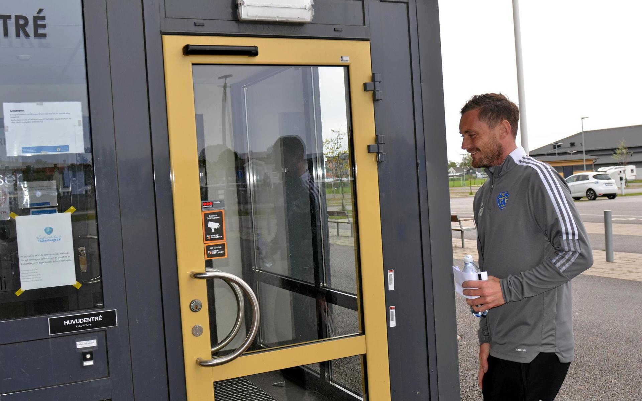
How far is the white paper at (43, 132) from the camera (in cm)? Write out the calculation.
Opposite edges: (4, 129), (82, 129)
True size ≈ 33.8 cm
Size in the image = 82 - 4 = 78 px
Focal length ≈ 550 px
Distance = focal length × true size / size in the image = 550 × 33.8 / 78 = 238.3 cm
